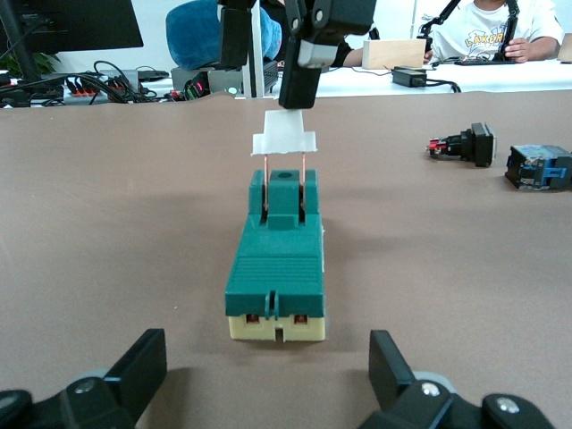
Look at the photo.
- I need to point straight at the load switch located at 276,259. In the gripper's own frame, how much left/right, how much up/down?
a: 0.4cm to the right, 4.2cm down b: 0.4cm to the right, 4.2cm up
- b
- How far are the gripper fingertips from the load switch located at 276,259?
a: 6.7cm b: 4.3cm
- b
